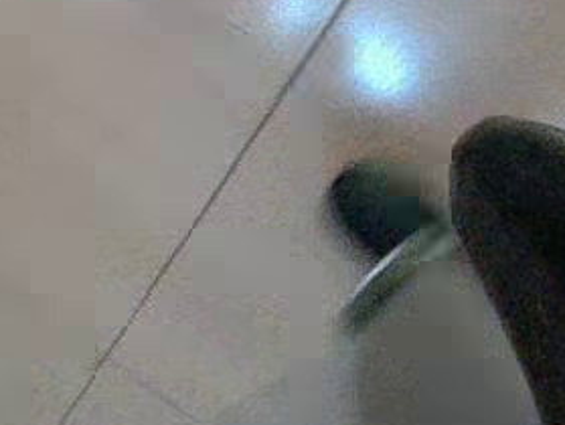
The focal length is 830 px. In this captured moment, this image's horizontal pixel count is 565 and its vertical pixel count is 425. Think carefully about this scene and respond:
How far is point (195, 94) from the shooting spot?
664mm

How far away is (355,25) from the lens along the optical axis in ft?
2.10

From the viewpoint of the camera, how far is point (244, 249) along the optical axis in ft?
2.27

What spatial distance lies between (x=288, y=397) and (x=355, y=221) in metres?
0.18

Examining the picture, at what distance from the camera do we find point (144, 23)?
652 mm

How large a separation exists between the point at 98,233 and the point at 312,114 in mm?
211

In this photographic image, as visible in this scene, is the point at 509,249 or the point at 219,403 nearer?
the point at 509,249

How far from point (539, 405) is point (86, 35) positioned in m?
0.62

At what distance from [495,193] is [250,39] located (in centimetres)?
56.9

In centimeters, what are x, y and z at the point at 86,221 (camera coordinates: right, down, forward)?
(-17.1, 0.8, 69.9)

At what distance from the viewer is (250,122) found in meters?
0.67

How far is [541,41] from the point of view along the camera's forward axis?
0.63 metres

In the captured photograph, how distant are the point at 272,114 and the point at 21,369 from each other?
32.9 centimetres

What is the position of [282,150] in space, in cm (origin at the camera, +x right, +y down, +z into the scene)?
(-0.2, -5.1, 67.1)

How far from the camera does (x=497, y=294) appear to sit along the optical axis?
0.10m

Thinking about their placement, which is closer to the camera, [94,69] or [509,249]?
[509,249]

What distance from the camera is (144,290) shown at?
709 mm

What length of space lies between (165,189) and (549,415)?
0.61 m

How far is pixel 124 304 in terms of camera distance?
0.71m

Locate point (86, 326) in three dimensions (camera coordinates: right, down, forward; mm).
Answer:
(-175, 102, 722)
